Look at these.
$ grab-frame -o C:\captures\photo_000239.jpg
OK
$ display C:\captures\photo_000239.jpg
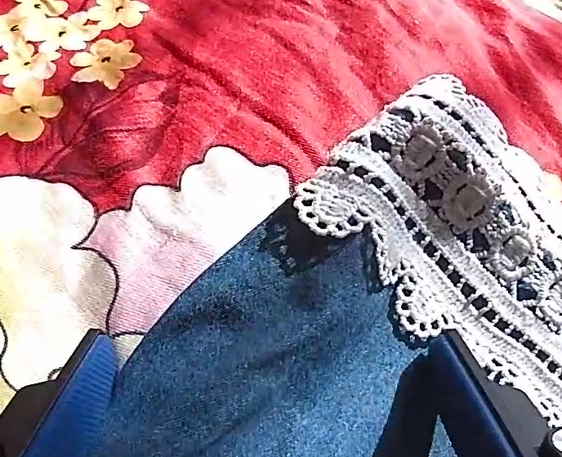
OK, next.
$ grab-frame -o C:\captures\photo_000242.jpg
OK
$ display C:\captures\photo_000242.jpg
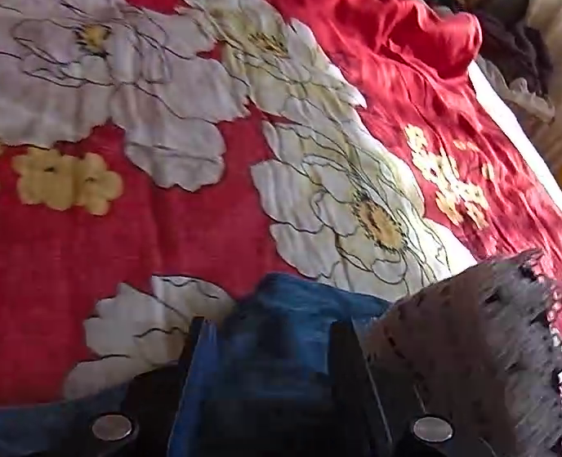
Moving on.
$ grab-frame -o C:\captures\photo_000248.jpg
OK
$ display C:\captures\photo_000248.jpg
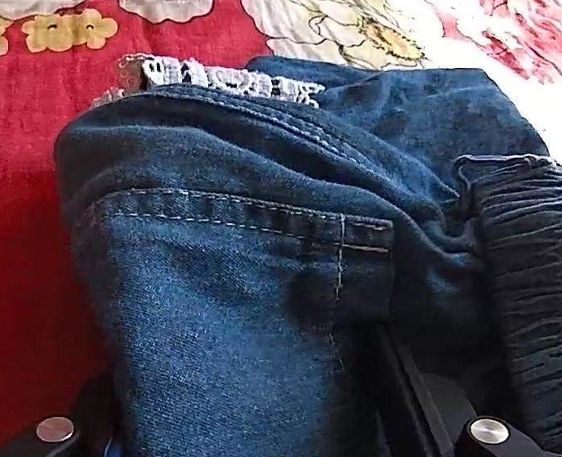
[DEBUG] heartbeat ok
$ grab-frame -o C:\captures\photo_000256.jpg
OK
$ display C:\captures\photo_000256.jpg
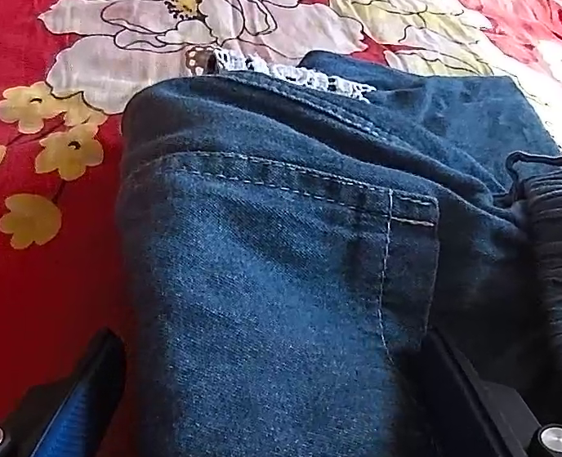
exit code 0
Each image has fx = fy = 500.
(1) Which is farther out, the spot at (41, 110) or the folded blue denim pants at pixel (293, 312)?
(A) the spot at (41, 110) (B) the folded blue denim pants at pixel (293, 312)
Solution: A
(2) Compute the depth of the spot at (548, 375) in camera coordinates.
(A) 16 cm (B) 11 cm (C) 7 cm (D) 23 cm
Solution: B
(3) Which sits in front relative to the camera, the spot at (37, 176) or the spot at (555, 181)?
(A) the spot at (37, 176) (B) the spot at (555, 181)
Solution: B
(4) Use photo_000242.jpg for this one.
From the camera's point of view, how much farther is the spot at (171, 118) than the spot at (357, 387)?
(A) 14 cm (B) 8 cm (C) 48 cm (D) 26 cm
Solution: A
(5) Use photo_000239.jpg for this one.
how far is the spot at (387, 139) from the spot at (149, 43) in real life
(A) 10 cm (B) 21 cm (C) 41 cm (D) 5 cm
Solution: A
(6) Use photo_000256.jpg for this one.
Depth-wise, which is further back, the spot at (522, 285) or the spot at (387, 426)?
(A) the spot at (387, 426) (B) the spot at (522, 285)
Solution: B
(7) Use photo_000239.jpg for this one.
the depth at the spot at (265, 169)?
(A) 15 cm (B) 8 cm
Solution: A
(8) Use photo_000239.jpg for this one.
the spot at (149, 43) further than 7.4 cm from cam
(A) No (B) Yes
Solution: B
